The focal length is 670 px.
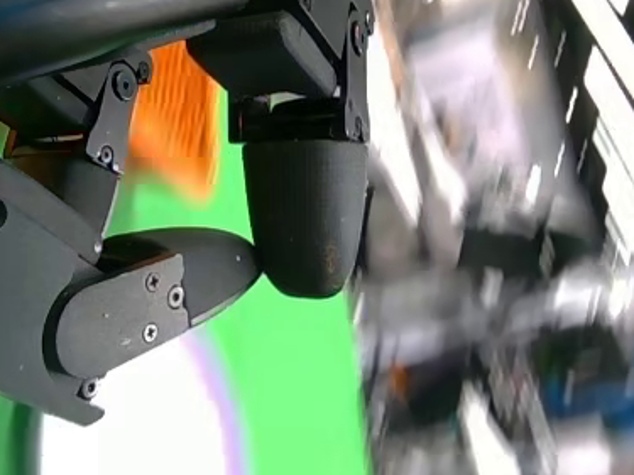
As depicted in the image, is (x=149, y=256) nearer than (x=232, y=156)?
Yes

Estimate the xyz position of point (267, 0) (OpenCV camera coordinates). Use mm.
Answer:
(-8, -41, 112)

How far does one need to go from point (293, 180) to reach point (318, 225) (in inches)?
0.42

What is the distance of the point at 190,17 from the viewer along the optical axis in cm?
7.5

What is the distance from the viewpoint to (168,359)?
449 mm

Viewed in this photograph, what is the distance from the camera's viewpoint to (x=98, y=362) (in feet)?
0.335

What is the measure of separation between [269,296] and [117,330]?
0.545m

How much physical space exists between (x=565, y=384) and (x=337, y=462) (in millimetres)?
3124

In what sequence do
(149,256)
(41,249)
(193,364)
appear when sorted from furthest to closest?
1. (193,364)
2. (149,256)
3. (41,249)

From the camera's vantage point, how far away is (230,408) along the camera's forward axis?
0.493 m

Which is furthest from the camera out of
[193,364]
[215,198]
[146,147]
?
[215,198]

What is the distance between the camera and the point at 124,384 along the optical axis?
0.398 meters

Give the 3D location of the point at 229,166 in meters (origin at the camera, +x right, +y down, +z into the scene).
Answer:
(-0.086, -0.070, 0.644)

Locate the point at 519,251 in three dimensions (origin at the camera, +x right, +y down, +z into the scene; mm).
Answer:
(871, 54, 2939)

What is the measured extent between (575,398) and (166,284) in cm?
381.6

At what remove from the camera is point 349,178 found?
0.139m

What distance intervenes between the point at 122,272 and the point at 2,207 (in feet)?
0.076

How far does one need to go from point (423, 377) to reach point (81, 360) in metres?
3.050

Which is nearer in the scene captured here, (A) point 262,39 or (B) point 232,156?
(A) point 262,39

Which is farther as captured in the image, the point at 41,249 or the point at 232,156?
the point at 232,156

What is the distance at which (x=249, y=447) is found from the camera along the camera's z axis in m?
0.525

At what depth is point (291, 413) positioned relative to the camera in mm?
623

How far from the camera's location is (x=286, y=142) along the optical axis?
130 mm
